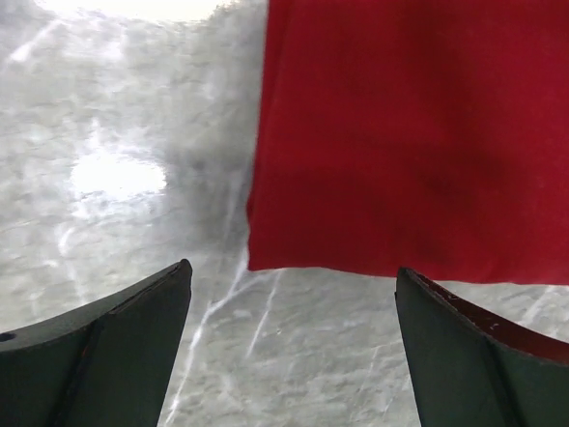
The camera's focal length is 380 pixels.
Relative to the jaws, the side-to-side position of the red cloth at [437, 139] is 6 centimeters right.
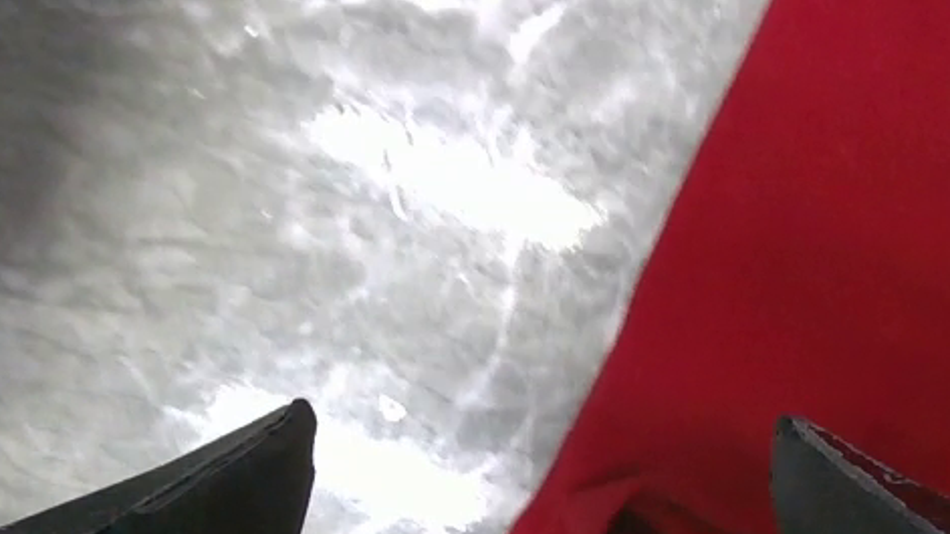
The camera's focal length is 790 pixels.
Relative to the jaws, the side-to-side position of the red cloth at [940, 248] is 11 centimeters right.
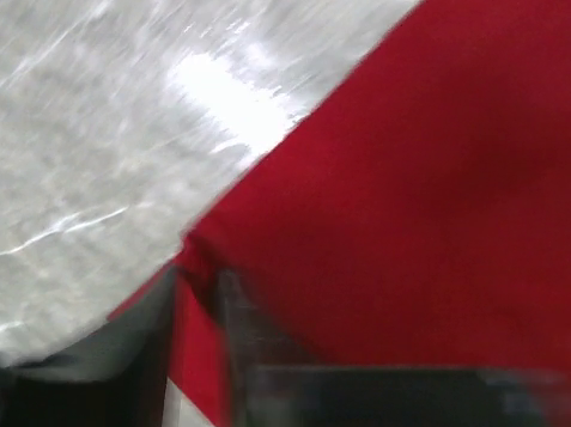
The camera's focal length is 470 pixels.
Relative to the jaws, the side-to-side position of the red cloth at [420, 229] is 7 centimeters right.
